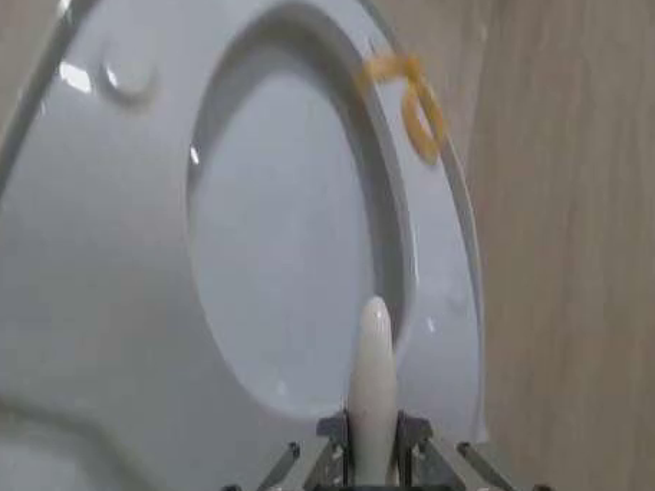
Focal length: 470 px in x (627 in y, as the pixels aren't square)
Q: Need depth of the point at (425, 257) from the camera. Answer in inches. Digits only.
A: 16.9
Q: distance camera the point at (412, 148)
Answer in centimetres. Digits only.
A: 49.0
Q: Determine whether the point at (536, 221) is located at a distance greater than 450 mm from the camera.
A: yes
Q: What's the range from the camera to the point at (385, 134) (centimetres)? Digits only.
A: 48.6
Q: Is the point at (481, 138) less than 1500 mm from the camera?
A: yes
